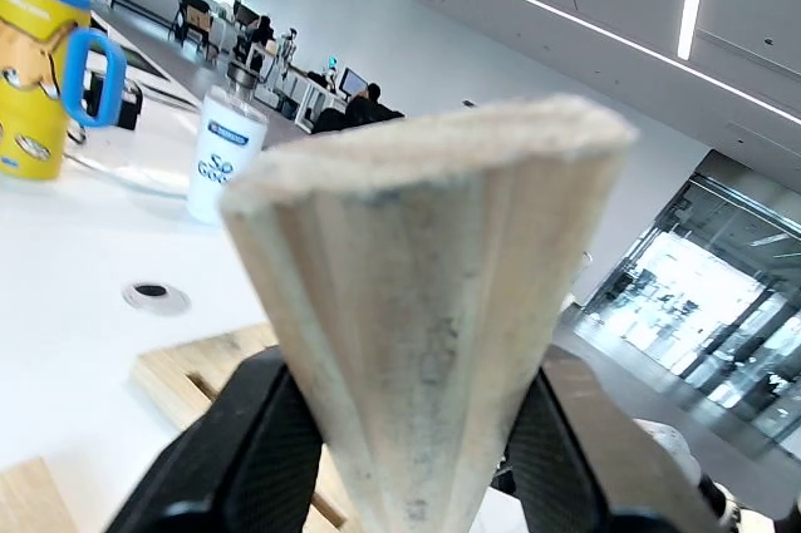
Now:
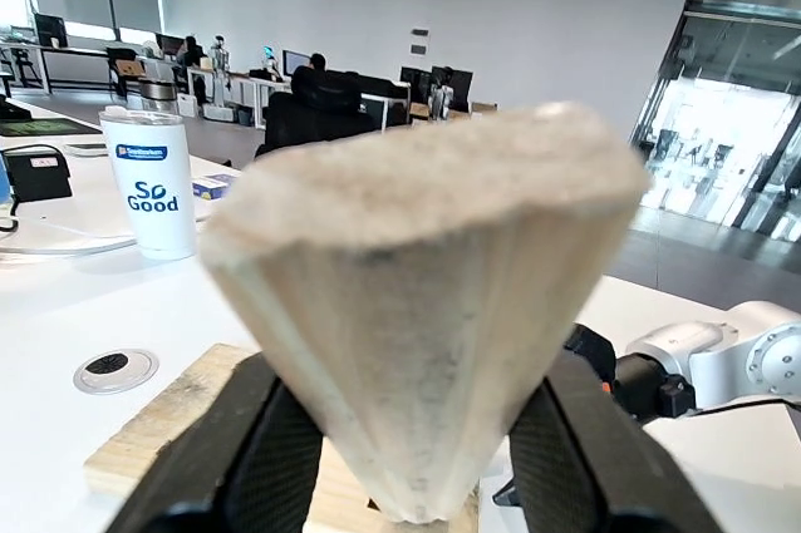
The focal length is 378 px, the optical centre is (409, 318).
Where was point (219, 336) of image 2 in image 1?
[237, 301]
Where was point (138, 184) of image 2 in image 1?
[213, 156]
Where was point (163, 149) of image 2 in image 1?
[245, 139]
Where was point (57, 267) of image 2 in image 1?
[115, 192]
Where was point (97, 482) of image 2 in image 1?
[138, 375]
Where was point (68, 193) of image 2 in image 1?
[131, 127]
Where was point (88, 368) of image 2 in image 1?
[136, 288]
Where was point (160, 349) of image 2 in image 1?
[194, 297]
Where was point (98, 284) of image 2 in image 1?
[148, 220]
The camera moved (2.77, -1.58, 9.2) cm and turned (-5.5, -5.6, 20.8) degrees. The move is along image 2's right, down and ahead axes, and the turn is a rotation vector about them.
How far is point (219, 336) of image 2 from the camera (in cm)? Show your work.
Same point in image 1: (237, 301)
Lens distortion: small
Corrected for the turn = (237, 301) rotated by (5.5, 5.6, -20.8) degrees = (277, 320)
Parallax in x = 277 - 219 = 58 px
Pixels from centre = 277 - 409 = -132 px
Depth = (focal length * move right - pixels from centre * move ahead) / parallax = (378 * 2.77 - (-132) * 9.2) / 58 = (1047.06 - (-1214.4)) / 58 = 2261.46 / 58 = 39.0 cm
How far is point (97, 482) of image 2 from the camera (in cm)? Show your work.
Same point in image 1: (138, 375)
Lens distortion: small
Corrected for the turn = (138, 375) rotated by (5.5, 5.6, -20.8) degrees = (222, 416)
Parallax in x = 222 - 97 = 125 px
Pixels from centre = 222 - 409 = -187 px
Depth = (focal length * move right - pixels from centre * move ahead) / parallax = (378 * 2.77 - (-187) * 9.2) / 125 = (1047.06 - (-1720.4)) / 125 = 2767.46 / 125 = 22.1 cm
